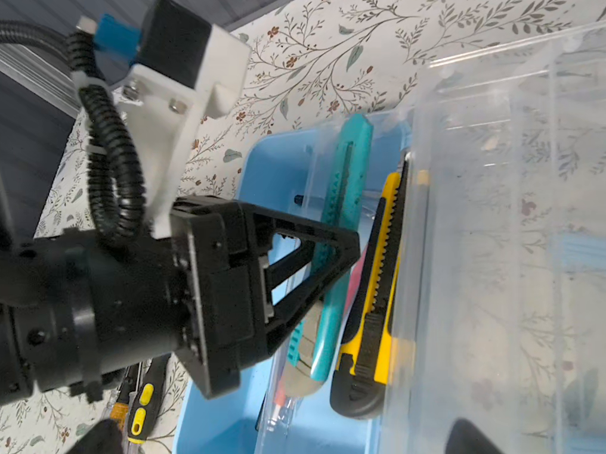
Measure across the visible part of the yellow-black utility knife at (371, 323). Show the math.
Physical size: about 15.0 cm
Opposite edges: (351, 417), (406, 161)
Size in pixels = sqrt((406 - 351)^2 + (417 - 161)^2) = 262 px
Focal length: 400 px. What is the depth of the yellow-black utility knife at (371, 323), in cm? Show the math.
Depth = focal length * physical size / size in pixels = 400 * 15.0 / 262 = 22.9 cm
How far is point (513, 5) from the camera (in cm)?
36.0
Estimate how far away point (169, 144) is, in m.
0.168
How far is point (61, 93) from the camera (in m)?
0.842
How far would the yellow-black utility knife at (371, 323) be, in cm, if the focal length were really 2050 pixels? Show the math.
Depth = focal length * physical size / size in pixels = 2050 * 15.0 / 262 = 117.4 cm
